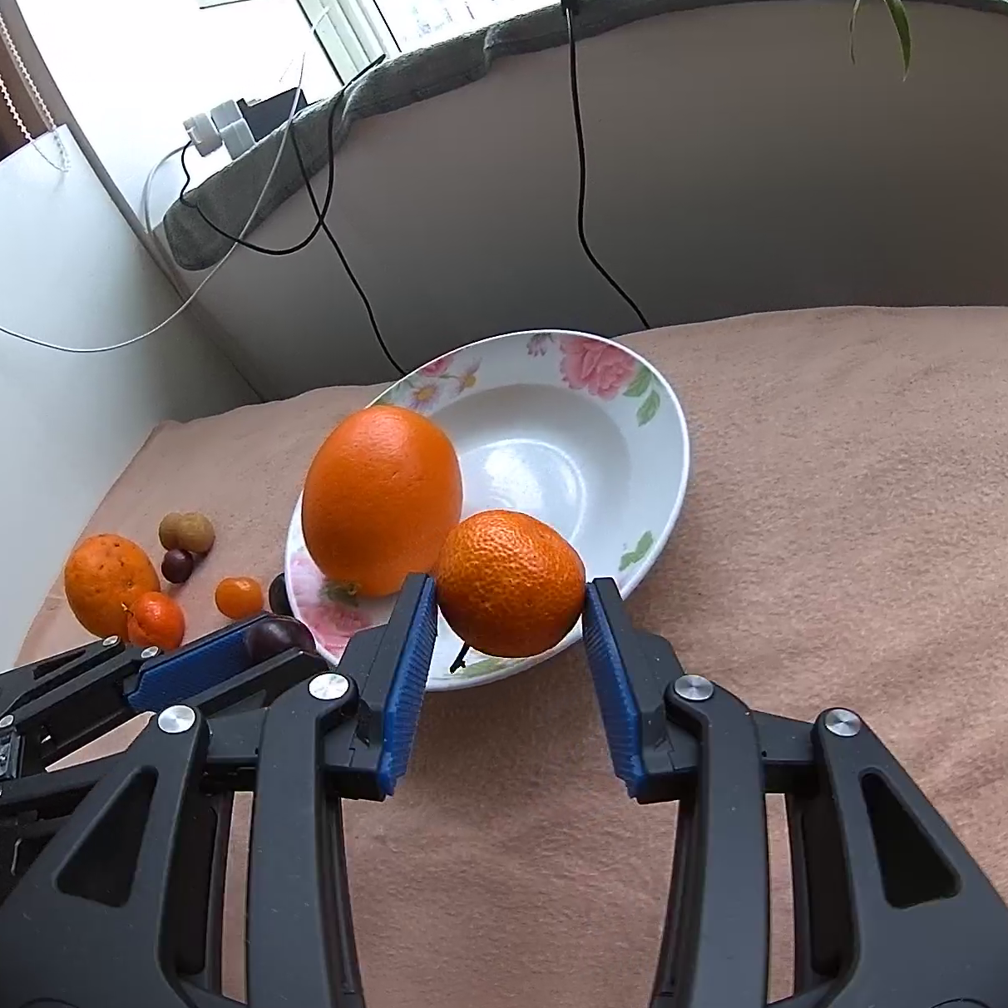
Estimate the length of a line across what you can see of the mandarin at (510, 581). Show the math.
Physical size ≈ 3.6 cm
Edges: (496, 509), (525, 657)
Size in pixels = √((525 - 496)² + (657 - 509)²) = 151 px
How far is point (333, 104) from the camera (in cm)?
32.0
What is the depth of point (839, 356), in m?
0.204
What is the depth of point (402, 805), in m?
0.148
